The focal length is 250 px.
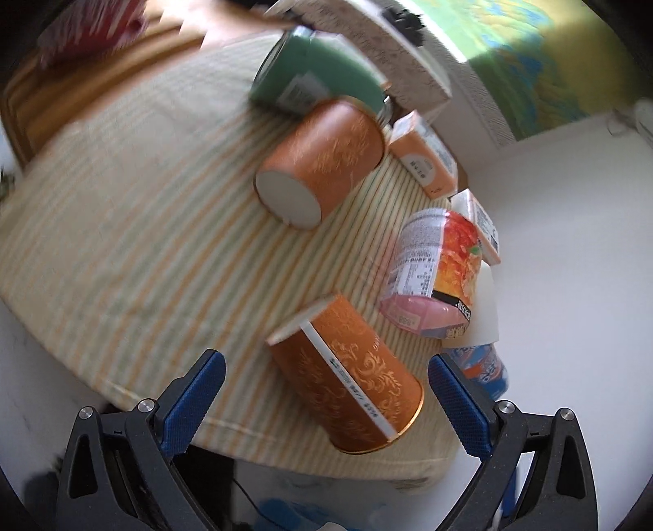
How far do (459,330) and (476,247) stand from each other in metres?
0.075

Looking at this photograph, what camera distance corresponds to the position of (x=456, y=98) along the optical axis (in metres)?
1.126

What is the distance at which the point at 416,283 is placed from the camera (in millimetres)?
181

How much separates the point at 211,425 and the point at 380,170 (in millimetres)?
298

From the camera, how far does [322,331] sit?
0.123 meters

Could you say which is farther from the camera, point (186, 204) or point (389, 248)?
point (389, 248)

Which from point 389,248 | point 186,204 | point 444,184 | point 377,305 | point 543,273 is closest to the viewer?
point 186,204

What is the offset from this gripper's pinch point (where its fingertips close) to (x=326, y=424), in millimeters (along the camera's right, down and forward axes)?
(0, 53, 2)

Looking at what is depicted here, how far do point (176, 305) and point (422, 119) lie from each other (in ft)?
1.245

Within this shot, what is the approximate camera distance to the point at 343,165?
14.9 cm

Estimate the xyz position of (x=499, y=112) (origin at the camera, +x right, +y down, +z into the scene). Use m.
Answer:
(1.080, -1.045, 1.043)

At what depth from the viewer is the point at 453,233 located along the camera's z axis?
193 mm

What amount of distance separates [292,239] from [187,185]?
0.086 m

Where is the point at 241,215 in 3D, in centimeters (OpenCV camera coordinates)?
(-5.9, -4.3, 16.2)

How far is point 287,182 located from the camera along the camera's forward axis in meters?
0.139

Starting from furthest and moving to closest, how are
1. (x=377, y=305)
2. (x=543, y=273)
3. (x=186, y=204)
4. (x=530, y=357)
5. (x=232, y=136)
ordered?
(x=543, y=273)
(x=530, y=357)
(x=377, y=305)
(x=232, y=136)
(x=186, y=204)

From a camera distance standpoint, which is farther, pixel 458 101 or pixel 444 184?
pixel 458 101

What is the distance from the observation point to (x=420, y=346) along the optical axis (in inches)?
10.28

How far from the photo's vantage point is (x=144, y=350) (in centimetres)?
11.0

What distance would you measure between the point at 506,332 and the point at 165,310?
3.606 ft

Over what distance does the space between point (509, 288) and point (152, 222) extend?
1208 millimetres

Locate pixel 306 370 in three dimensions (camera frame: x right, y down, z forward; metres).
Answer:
(-0.011, 0.048, 0.125)

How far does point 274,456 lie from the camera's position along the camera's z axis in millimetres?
142

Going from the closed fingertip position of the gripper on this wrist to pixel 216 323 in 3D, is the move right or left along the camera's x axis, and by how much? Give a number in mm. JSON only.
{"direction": "left", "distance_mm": 68}

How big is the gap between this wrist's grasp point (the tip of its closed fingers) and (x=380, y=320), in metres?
0.108

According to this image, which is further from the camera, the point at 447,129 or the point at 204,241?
the point at 447,129

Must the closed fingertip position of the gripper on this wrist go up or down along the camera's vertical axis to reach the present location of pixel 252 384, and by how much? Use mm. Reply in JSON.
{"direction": "down", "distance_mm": 34}
